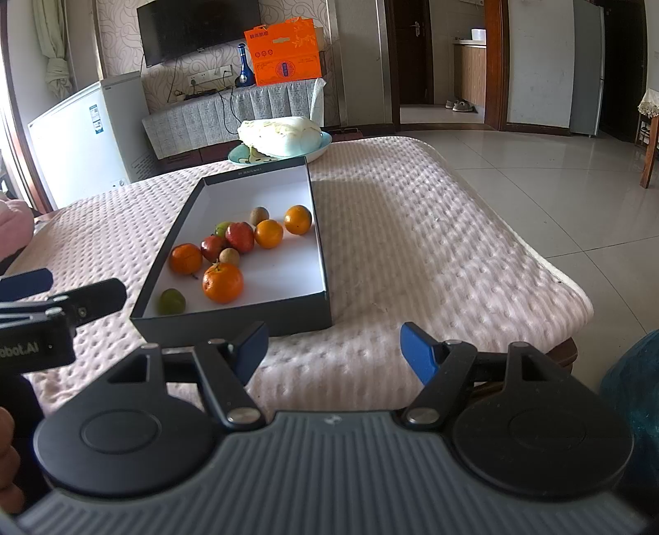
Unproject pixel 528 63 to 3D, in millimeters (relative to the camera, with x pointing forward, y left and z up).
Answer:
(1812, -1629, 1598)

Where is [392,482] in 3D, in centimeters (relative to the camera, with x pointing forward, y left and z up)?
(3.9, -0.9, -3.7)

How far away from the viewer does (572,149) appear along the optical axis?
1.972 m

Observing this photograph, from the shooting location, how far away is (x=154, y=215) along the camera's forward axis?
0.468 m

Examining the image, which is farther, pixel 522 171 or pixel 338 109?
pixel 338 109

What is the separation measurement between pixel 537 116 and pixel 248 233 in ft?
9.591

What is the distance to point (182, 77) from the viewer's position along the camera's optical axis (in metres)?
1.817

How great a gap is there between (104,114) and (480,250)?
2.069 m

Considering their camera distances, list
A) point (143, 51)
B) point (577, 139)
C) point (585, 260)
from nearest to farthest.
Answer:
point (585, 260)
point (143, 51)
point (577, 139)

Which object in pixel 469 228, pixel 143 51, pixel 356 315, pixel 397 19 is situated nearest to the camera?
pixel 356 315

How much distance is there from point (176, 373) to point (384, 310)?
0.642ft

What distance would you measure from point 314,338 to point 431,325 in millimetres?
93

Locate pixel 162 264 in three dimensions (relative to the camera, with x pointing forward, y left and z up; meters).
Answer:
(0.291, 0.186, -0.011)

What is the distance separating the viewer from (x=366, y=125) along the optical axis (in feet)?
7.112

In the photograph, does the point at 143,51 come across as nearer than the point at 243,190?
No

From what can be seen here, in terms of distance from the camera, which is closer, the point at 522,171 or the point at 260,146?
the point at 260,146

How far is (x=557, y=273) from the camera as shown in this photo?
9.64 inches

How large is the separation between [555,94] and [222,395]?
10.388 ft

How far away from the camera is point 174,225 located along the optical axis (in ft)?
1.111

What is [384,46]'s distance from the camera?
1.785m

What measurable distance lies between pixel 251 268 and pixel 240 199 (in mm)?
176

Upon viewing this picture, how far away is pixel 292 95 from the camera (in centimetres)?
163.3

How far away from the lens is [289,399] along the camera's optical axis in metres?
0.194
